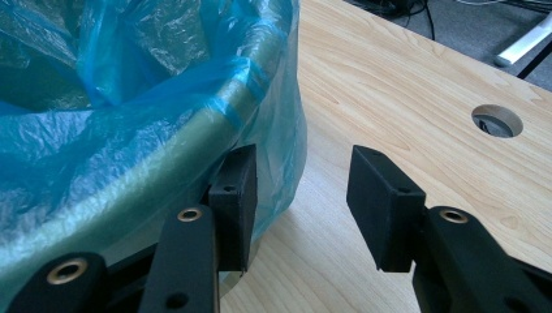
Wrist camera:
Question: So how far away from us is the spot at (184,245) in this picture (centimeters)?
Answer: Around 6 centimeters.

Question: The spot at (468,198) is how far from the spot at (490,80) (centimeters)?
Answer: 18 centimeters

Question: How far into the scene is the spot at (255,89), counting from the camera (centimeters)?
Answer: Its depth is about 9 centimeters.

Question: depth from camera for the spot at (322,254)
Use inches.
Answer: Somewhere near 10 inches.

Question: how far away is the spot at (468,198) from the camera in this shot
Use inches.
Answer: About 10 inches from the camera.

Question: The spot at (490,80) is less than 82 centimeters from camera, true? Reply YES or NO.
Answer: YES

